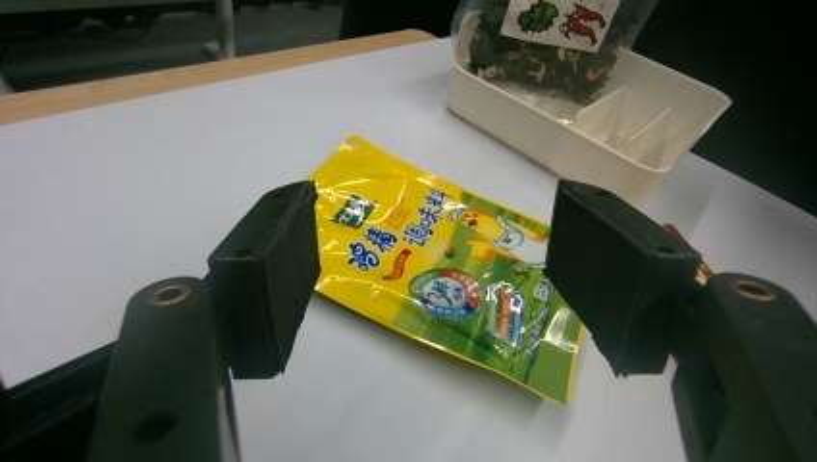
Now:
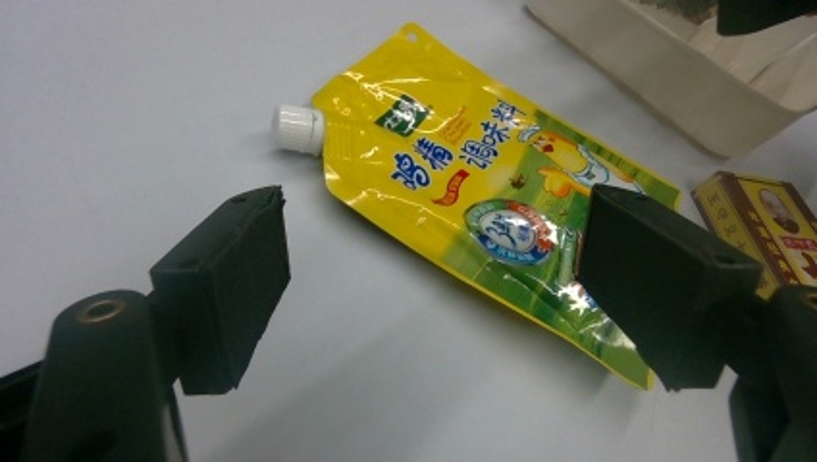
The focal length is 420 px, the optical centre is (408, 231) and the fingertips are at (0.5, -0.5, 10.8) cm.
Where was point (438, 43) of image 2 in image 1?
[377, 149]
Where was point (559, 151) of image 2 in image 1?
[482, 223]
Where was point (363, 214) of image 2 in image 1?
[328, 296]
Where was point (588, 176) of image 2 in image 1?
[506, 240]
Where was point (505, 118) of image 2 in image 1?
[437, 202]
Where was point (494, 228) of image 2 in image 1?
[433, 292]
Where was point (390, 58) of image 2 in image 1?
[339, 166]
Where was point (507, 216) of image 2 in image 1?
[444, 281]
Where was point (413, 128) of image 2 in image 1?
[363, 220]
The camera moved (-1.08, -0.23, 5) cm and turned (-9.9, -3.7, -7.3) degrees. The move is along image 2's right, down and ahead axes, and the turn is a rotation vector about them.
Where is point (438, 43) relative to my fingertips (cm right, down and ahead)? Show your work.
In image 1: (377, 149)
Lens distortion: small
Without the rotation = (377, 149) rotated by (9.9, 3.7, 7.3) degrees = (419, 69)
Parallax in y = 69 − 43 = 26 px
Pixels from centre = 69 − 231 = -162 px
Depth = (focal length × move down − pixels from centre × move ahead) / parallax = (420 × (-0.23) − (-162) × 5) / 26 = (-96.6 − (-810)) / 26 = 713.4 / 26 = 27.4 cm
Right of the camera = (x − centre x) × depth / focal length = (438 − 408) × 27.4 / 420 = 2.0 cm
Down from the camera = (y − centre y) × depth / focal length = (43 − 231) × 27.4 / 420 = -12.3 cm
From the fingertips = (right, down, depth) − fingertips = (2.0, -12.3, 27.4) − (0.5, -0.5, 10.8) = (1.5, -11.8, 16.6) cm
Between the fingers? no
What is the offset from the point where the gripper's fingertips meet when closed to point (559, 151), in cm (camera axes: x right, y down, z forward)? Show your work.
In image 1: (482, 223)
Lens distortion: small
Without the rotation = (482, 223) rotated by (9.9, 3.7, 7.3) degrees = (517, 161)
Parallax in x = 517 − 559 = -42 px
Pixels from centre = 517 − 408 = 109 px
Depth = (focal length × move right − pixels from centre × move ahead) / parallax = (420 × (-1.08) − 109 × 5) / (-42) = (-453.6 − 545) / (-42) = -998.6 / (-42) = 23.8 cm
Right of the camera = (x − centre x) × depth / focal length = (559 − 408) × 23.8 / 420 = 8.6 cm
Down from the camera = (y − centre y) × depth / focal length = (151 − 231) × 23.8 / 420 = -4.5 cm
From the fingertips = (right, down, depth) − fingertips = (8.6, -4.5, 23.8) − (0.5, -0.5, 10.8) = (8.1, -4.0, 13.0) cm
Between the fingers? no
